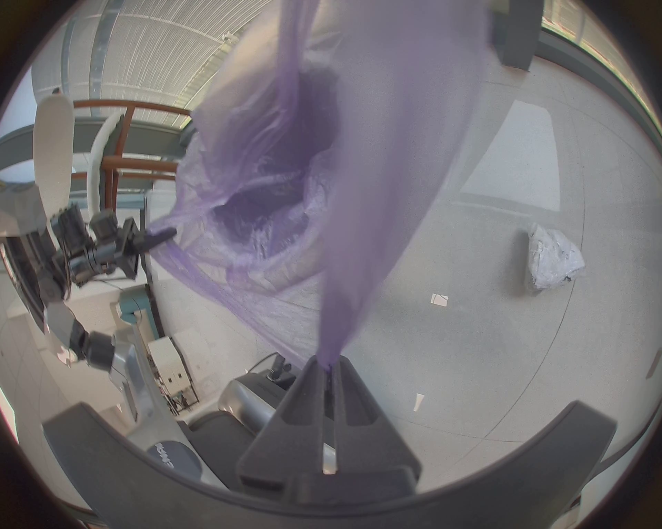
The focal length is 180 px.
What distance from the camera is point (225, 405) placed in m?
0.300

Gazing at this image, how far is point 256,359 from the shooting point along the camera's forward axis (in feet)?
2.061

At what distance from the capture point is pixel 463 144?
0.732 feet
